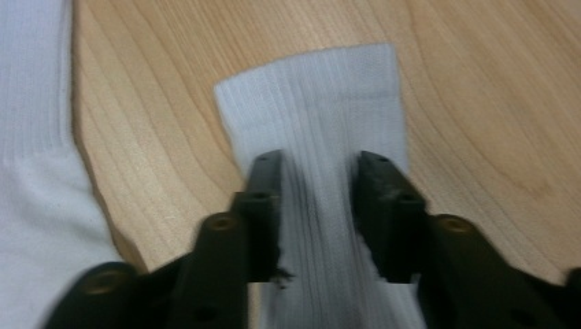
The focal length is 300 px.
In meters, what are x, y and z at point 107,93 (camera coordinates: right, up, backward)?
(-0.073, 0.028, -0.118)

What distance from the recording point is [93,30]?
0.400 ft

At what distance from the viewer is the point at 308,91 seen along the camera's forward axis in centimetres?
9.8

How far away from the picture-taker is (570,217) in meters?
0.11

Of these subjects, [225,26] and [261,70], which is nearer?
[261,70]

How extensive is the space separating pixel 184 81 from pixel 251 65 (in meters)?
0.03

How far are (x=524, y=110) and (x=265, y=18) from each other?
11.0 cm

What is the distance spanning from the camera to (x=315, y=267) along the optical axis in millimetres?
91

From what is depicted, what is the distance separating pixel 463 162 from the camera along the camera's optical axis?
114 millimetres

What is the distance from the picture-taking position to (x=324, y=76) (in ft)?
0.33

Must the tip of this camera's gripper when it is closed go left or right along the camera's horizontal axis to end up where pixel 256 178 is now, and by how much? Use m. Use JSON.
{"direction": "left", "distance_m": 0.018}

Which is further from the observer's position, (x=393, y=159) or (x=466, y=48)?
(x=466, y=48)

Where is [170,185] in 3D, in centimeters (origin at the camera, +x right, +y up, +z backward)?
(-4.5, -0.8, -11.3)

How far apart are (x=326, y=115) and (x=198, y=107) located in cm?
5.2

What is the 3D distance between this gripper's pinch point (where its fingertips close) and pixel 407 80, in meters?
0.06

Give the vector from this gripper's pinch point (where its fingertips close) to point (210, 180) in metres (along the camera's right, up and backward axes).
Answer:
(-0.039, 0.000, -0.001)

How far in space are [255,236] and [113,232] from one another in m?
0.07

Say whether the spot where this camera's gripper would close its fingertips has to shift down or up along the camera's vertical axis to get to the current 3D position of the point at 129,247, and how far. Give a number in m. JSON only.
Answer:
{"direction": "down", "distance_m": 0.024}

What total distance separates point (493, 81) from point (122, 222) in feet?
0.51

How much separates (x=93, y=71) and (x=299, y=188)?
0.318 feet

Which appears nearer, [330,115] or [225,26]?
[330,115]

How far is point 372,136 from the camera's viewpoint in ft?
0.32

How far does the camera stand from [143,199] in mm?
112

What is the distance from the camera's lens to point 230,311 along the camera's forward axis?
0.157 ft

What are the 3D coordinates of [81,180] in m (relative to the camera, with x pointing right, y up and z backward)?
(-0.078, -0.006, -0.111)
